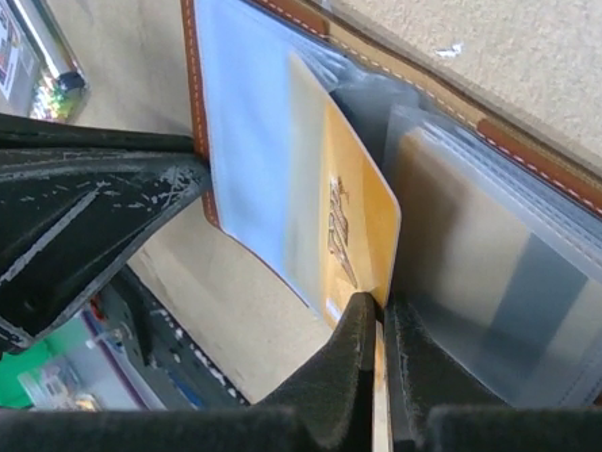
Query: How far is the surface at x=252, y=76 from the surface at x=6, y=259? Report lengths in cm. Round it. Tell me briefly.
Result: Approximately 10 centimeters.
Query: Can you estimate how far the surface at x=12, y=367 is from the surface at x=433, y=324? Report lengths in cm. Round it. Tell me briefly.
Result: Straight line: 77 centimeters.
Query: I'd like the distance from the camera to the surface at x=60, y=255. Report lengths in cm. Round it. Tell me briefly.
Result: Estimated at 20 centimeters.
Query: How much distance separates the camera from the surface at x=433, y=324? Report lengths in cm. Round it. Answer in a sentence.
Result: It's roughly 14 centimeters from the lens.
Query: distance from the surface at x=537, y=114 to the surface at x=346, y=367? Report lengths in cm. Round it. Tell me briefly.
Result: Somewhere around 6 centimeters.
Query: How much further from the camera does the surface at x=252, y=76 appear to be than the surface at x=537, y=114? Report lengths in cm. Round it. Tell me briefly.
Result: Roughly 6 centimeters.
